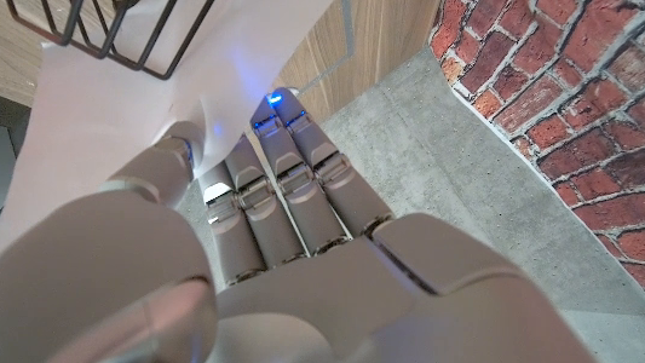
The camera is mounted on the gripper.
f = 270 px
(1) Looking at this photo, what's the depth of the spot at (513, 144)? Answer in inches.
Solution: Roughly 30.2 inches
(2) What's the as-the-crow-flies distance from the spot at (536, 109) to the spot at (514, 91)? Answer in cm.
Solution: Roughly 5.9 centimeters
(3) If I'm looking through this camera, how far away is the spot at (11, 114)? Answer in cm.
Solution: Roughly 91.2 centimeters
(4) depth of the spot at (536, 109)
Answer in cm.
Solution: Roughly 67.6 centimeters
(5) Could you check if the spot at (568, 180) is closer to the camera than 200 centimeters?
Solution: Yes
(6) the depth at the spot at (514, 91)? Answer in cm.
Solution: Roughly 69.5 centimeters
